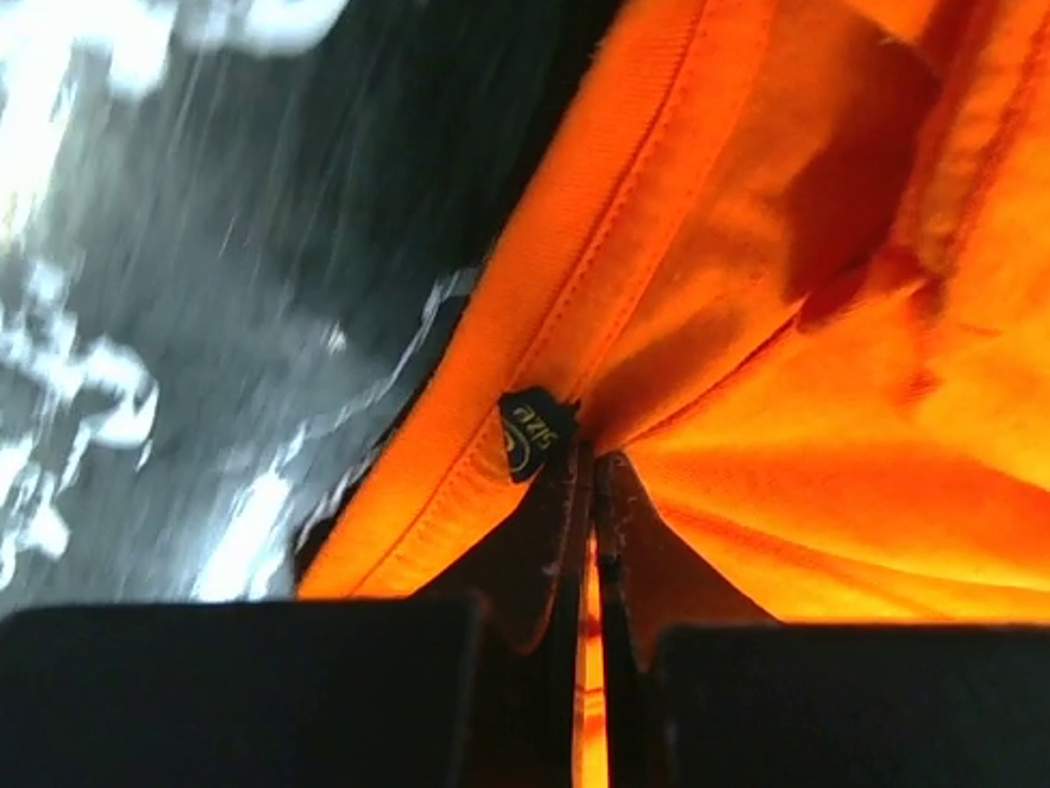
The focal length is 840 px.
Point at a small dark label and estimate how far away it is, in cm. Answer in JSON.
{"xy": [540, 421], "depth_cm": 13.4}
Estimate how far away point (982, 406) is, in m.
0.151
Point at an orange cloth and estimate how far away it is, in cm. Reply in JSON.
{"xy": [896, 237], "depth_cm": 12.5}
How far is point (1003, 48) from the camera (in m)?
0.106
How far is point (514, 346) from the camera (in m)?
0.129
